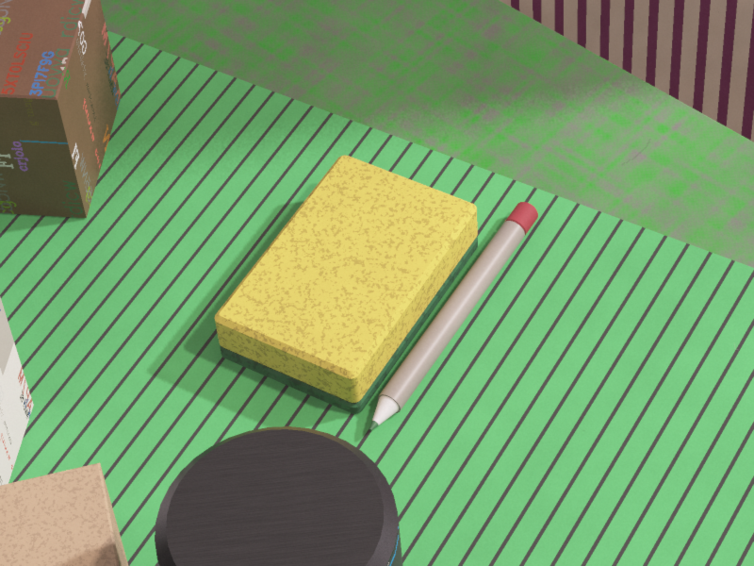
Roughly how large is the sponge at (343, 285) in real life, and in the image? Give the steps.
Physical span ≈ 9.8 cm
Opposite edges: (276, 380), (416, 182)
Span in pixels = sqrt((416 - 276)^2 + (380 - 182)^2) = 242 px
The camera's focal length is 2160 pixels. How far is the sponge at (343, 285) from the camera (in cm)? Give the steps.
Distance from the camera = focal length * physical span / span in pixels = 2160 * 9.8 / 242 = 87.5 cm
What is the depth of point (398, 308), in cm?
81.1
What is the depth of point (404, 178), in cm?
85.3
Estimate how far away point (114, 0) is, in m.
0.968
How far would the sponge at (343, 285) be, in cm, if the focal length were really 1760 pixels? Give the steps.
Distance from the camera = focal length * physical span / span in pixels = 1760 * 9.8 / 242 = 71.3 cm
